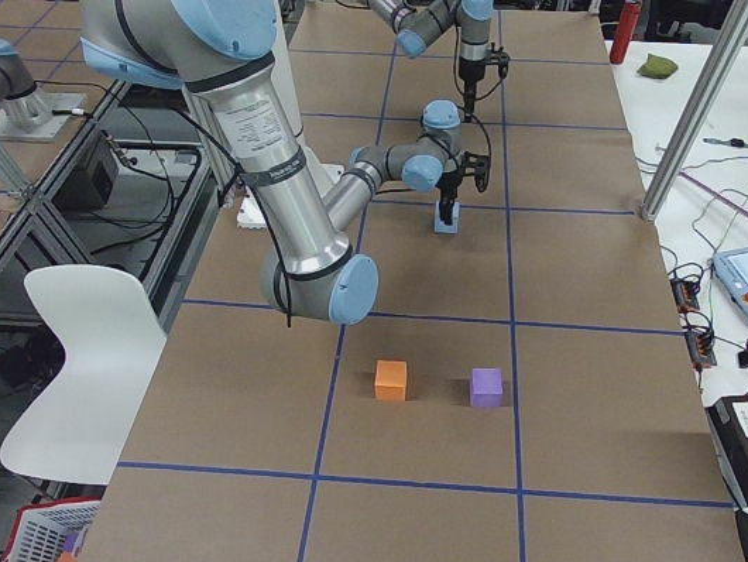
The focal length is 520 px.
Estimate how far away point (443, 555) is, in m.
0.935
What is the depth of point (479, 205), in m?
1.467
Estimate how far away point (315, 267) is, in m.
0.796
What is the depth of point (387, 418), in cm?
109.0
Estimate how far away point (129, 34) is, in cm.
61.0
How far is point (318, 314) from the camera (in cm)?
85.3
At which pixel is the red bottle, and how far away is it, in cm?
(625, 30), 198.7 cm
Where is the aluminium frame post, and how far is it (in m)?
(737, 33), 1.021 m
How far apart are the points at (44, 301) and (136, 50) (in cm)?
111.8
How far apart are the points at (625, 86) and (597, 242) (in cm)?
97.3
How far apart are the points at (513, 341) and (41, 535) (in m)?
1.593
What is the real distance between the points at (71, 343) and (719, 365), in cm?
181.7
